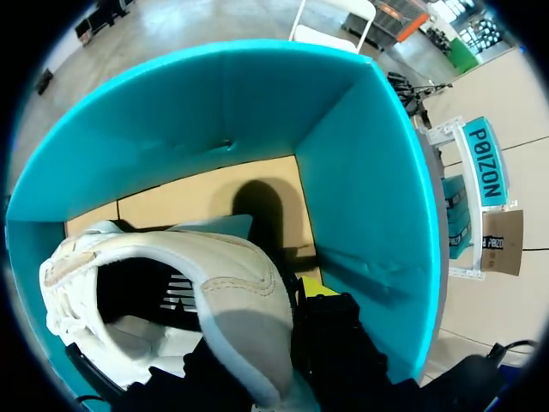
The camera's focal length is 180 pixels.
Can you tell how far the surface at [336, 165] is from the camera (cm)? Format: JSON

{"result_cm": 11.7}

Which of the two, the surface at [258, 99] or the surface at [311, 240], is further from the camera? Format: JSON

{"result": "surface at [311, 240]"}

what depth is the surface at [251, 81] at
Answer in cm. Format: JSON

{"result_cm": 6.3}

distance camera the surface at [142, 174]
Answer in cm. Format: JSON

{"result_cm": 11.4}

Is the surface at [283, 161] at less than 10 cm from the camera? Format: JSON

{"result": false}

